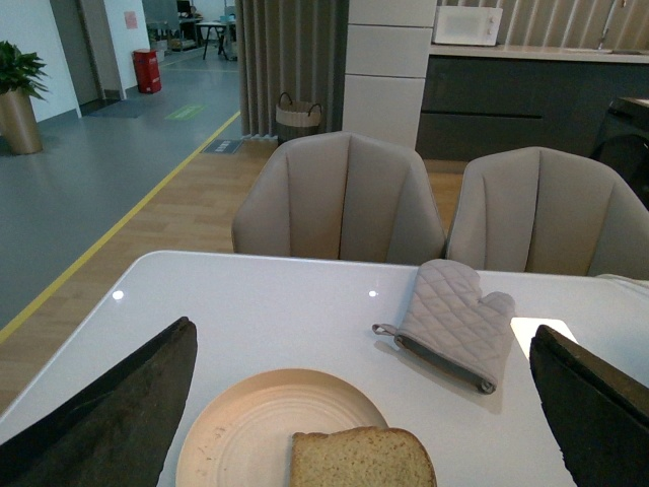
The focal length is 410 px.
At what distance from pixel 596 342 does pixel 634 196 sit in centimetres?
41.9

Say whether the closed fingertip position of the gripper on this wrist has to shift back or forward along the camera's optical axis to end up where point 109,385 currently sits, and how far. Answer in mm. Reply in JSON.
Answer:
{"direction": "back", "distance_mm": 28}

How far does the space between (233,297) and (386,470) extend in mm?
394

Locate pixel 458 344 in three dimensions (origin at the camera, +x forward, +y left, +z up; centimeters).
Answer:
(53.8, -18.0, -12.7)

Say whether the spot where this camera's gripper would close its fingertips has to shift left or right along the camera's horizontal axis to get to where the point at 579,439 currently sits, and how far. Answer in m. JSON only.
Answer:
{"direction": "right", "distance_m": 0.043}

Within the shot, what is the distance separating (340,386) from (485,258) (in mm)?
564

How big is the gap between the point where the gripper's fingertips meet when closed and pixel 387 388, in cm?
44.9

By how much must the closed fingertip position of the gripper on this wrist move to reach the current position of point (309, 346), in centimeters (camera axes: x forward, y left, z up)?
(48.1, 2.9, -11.9)

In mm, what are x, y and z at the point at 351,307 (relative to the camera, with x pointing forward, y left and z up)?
(659, -44, -96)

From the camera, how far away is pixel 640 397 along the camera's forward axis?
0.242 feet

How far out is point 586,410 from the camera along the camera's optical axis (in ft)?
0.264

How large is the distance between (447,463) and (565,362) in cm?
41.0

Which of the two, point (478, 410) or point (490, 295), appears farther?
point (490, 295)

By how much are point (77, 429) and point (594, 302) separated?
2.626 feet

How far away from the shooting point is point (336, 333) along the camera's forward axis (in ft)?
1.994

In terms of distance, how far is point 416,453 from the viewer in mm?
382

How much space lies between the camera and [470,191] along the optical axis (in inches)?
34.26

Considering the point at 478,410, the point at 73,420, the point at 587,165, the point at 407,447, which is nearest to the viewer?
the point at 73,420

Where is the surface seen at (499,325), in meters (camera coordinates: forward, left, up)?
(0.580, -0.253, -0.110)

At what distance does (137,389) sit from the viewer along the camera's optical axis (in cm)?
7.4

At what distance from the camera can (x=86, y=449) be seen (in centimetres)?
6.2

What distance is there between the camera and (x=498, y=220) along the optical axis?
885 millimetres

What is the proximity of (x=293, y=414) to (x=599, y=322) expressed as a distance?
20.00 inches

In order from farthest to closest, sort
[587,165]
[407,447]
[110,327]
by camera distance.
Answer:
[587,165], [110,327], [407,447]

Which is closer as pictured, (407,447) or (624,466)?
(624,466)

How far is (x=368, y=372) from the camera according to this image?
1.773 ft
